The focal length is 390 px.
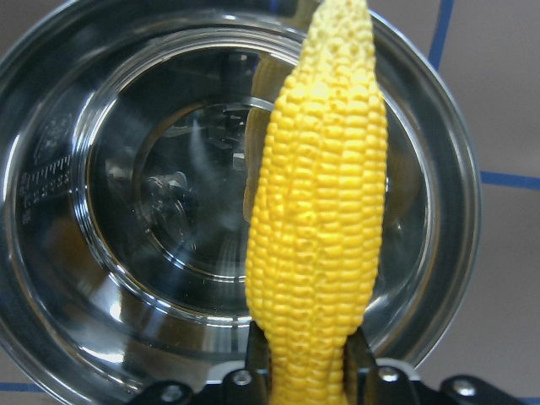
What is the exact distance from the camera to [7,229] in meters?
0.178

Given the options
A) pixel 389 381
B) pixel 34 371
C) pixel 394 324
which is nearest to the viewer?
pixel 389 381

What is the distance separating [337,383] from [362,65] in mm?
107

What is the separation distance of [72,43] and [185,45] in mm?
75

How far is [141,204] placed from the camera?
27.6cm

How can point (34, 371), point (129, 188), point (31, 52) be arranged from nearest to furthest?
point (31, 52), point (34, 371), point (129, 188)

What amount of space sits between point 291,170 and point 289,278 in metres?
0.036

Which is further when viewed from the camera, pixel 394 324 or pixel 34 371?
pixel 394 324

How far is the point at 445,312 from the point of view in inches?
8.02

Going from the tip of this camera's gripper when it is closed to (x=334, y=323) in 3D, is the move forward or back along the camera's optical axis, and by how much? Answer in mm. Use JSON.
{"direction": "back", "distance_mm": 29}

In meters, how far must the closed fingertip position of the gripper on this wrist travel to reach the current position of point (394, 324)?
0.081

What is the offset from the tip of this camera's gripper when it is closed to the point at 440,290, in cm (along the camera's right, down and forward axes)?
(7.5, -1.2, 4.4)

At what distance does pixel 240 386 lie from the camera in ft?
0.358

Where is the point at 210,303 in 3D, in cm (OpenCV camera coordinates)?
(-4.8, 7.6, 29.4)

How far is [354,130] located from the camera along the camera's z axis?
0.120 m

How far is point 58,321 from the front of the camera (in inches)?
8.11

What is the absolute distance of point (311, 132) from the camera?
0.119 meters

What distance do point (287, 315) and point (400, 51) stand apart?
0.112 metres

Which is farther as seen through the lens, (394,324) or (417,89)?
(394,324)

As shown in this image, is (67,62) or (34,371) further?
(34,371)

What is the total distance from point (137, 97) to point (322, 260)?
17.0 centimetres

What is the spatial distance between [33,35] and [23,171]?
6.3cm

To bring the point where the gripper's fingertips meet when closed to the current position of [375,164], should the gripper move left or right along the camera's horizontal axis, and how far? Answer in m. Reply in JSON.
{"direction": "right", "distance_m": 0.021}

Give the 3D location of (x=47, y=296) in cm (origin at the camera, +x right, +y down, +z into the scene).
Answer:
(-11.9, 5.0, 20.5)

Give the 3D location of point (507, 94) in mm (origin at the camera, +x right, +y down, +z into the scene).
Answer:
(179, -82, 298)

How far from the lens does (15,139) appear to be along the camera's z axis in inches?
6.52

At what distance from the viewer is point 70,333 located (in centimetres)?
20.8
